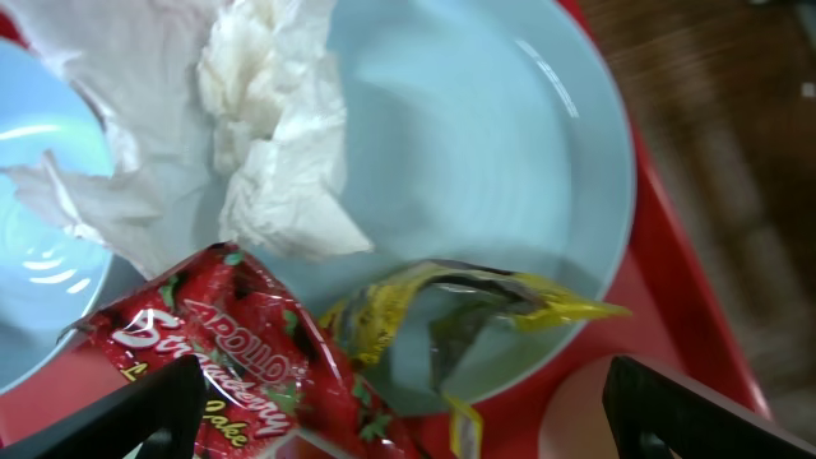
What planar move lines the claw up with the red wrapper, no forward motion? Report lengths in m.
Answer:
0.051 metres left and 0.003 metres up to line up with the red wrapper.
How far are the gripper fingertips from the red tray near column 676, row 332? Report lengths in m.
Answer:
The gap is 0.143 metres.
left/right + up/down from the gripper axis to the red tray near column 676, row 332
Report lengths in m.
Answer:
To center the red tray near column 676, row 332 on the tool axis, the gripper moves 0.116 metres right and 0.045 metres down.
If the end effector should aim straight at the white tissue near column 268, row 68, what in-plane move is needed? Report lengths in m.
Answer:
Move 0.048 metres left and 0.060 metres up to align with the white tissue near column 268, row 68.
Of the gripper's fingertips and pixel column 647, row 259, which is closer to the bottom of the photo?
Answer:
The gripper's fingertips are closer to the bottom edge than pixel column 647, row 259.
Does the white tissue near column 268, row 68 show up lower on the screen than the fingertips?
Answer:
No.
